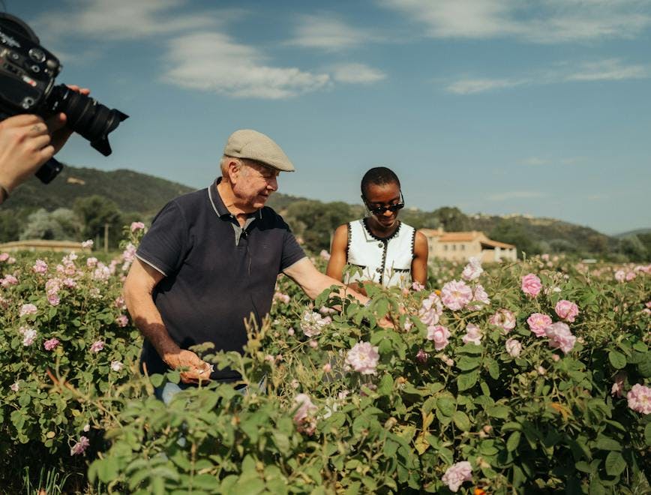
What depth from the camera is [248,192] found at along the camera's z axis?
272cm

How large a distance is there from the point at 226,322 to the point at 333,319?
65cm

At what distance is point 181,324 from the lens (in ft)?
8.72

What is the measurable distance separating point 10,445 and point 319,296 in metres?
2.61

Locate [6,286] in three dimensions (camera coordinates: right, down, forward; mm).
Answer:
(-2478, 306, 4430)

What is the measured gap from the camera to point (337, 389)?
2.23m

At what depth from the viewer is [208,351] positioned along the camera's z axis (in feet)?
8.69

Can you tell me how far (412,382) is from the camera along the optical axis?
204cm

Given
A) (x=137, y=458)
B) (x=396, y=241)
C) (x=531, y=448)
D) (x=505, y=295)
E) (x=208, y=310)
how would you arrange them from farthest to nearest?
(x=396, y=241) > (x=208, y=310) > (x=505, y=295) > (x=531, y=448) > (x=137, y=458)

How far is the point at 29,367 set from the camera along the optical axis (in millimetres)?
3473

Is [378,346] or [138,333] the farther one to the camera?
[138,333]

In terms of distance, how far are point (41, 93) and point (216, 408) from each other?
972 millimetres

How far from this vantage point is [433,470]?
1.91 metres

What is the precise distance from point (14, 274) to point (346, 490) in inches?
164

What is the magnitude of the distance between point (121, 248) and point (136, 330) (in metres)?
1.98

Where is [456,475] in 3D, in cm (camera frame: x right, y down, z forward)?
(40, 70, 174)

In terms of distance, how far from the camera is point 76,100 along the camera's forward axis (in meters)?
1.67

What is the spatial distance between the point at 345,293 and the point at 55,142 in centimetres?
112

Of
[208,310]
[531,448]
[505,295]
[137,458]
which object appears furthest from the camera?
[208,310]

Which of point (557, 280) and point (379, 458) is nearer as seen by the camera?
point (379, 458)

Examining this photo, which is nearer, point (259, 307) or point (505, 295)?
point (505, 295)

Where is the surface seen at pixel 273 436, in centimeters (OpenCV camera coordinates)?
(-13, 47, 143)

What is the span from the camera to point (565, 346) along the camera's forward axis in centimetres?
187
